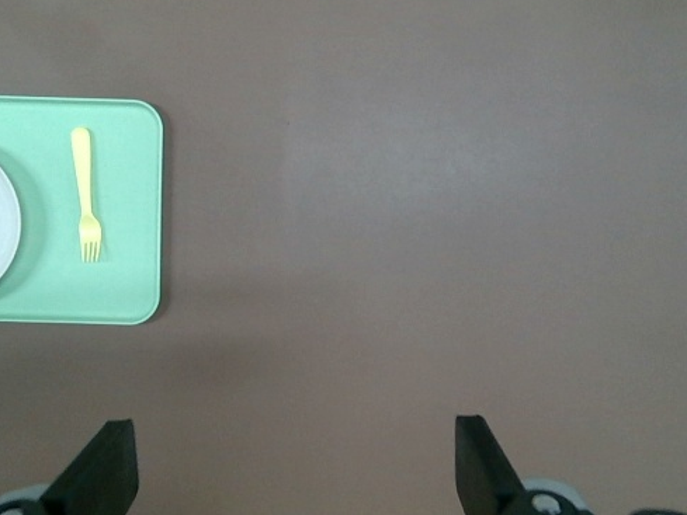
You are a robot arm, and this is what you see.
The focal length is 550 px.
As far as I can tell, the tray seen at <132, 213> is 63.6 cm from the camera.
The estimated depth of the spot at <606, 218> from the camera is 66.4 cm.
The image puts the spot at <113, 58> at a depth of 62.1 cm.
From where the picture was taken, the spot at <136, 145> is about 62.9 cm away.
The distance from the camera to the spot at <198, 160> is 63.6 cm.
